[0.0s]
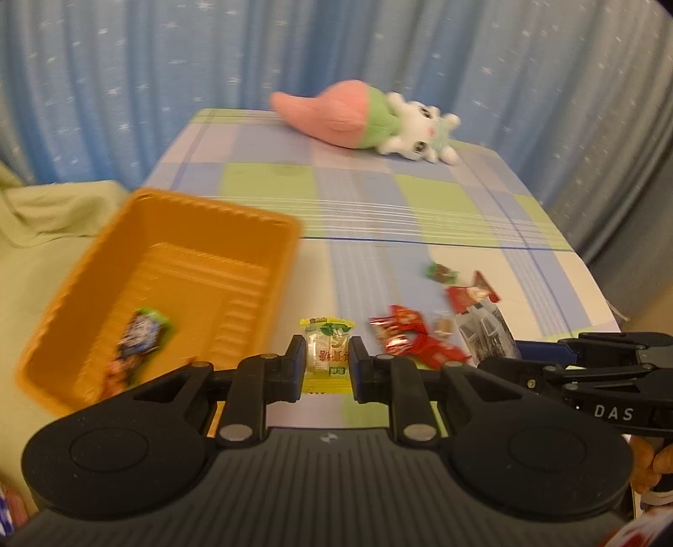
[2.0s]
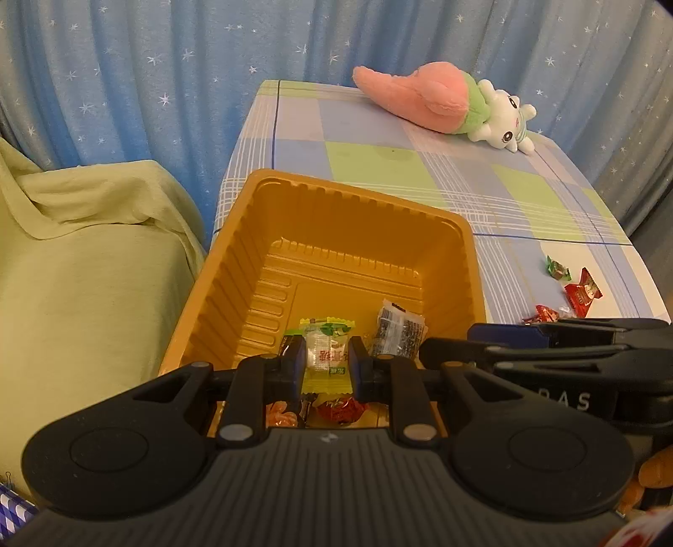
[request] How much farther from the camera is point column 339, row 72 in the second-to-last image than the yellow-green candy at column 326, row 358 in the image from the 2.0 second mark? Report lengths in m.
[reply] 0.567 m.
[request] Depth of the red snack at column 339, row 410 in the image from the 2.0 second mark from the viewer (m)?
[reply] Around 0.214 m.
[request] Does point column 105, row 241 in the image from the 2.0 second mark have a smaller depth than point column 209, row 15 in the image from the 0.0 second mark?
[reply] No.
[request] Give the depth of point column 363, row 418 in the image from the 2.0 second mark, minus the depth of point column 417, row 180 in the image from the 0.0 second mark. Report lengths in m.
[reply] -0.331 m.
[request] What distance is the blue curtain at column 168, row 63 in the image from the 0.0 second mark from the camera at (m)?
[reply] Around 0.583 m.
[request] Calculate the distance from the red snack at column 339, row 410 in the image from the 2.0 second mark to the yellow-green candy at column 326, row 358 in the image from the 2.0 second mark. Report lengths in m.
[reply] Around 0.087 m.
